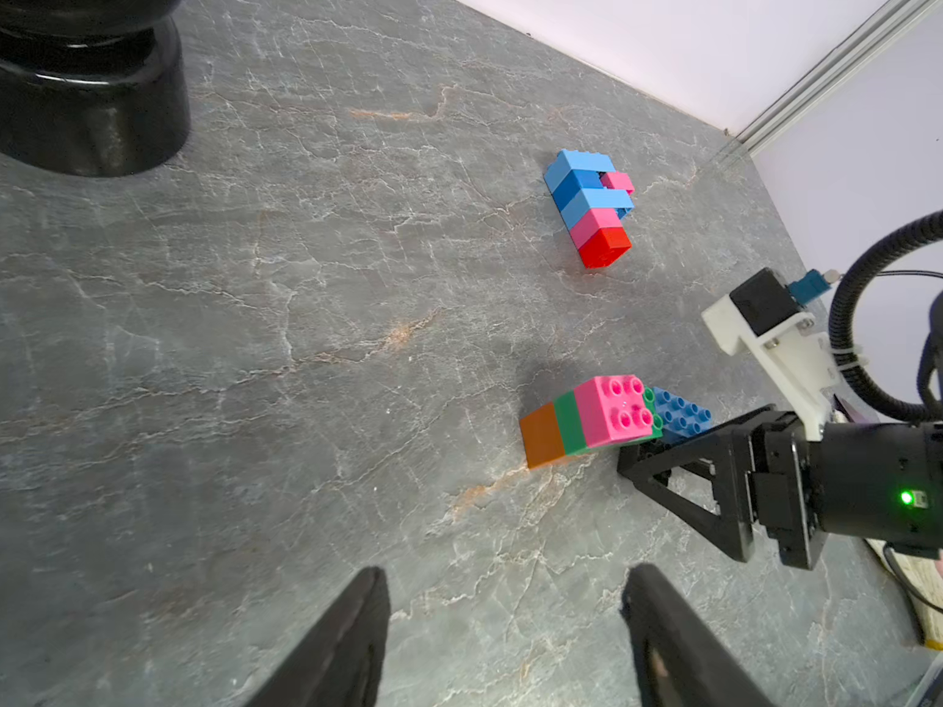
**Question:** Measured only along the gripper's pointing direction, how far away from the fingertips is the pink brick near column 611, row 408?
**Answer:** roughly 4.6 inches

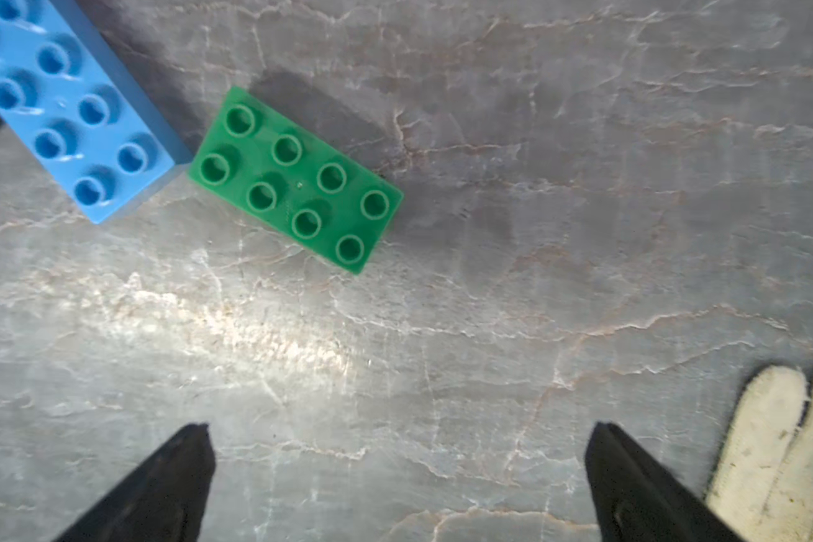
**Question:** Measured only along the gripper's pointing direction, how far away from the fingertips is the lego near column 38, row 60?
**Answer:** roughly 2.4 inches

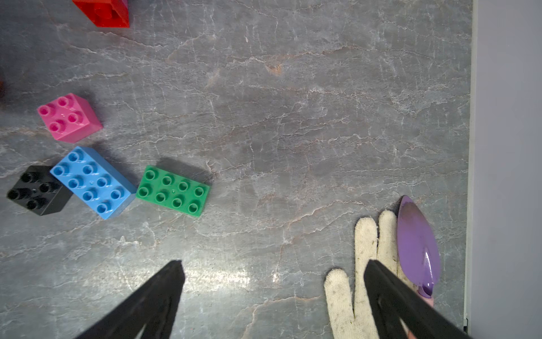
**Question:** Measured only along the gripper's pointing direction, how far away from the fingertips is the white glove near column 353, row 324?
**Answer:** roughly 2.6 inches

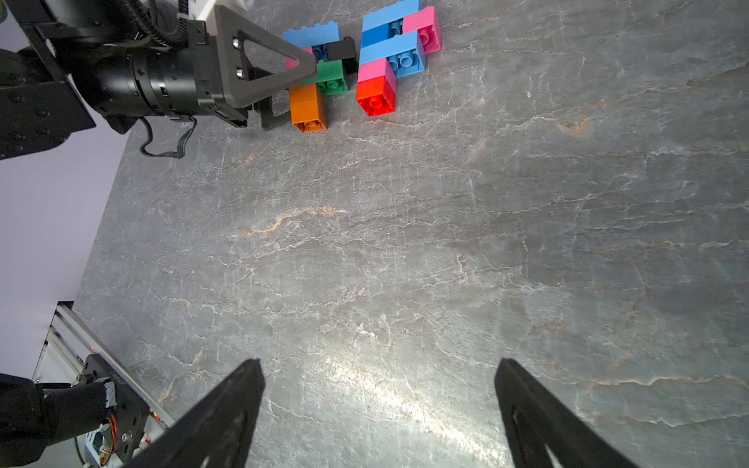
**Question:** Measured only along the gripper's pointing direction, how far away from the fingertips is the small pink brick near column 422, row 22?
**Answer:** roughly 9.5 inches

